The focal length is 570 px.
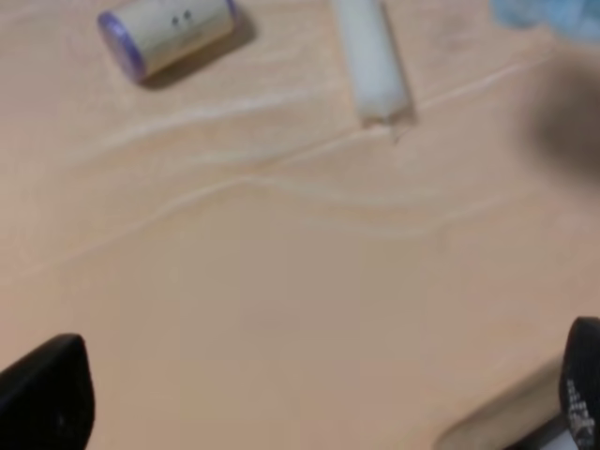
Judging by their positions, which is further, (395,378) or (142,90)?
(142,90)

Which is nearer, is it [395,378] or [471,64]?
[395,378]

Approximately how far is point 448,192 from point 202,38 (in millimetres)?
293

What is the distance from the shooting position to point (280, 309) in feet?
1.567

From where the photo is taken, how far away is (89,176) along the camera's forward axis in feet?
1.743

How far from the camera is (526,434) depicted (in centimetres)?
44.0

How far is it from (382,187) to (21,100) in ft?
1.205

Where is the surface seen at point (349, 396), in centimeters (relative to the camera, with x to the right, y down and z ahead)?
(3.4, 13.0, 44.4)

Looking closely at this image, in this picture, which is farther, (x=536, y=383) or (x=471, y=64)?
(x=471, y=64)

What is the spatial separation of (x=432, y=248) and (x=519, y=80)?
24.8 centimetres

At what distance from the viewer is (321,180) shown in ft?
1.809

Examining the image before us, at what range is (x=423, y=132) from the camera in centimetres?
59.1

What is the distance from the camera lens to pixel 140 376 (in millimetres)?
439

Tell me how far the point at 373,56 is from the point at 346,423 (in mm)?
372

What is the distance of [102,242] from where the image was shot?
497 mm

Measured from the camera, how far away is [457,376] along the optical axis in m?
0.460

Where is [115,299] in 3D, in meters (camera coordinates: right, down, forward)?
(-0.156, 0.058, 0.470)
